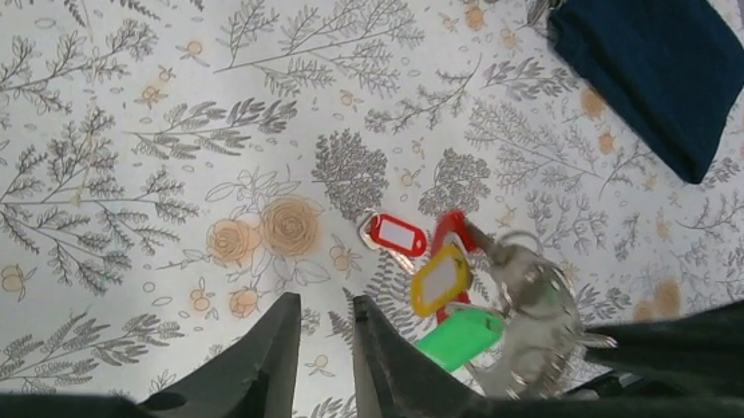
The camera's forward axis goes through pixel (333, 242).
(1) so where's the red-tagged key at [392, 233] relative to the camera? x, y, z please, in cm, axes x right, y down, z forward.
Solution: 4.3, -0.5, 37.0
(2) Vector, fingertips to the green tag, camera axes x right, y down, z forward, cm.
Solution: 5.9, 1.7, 5.9
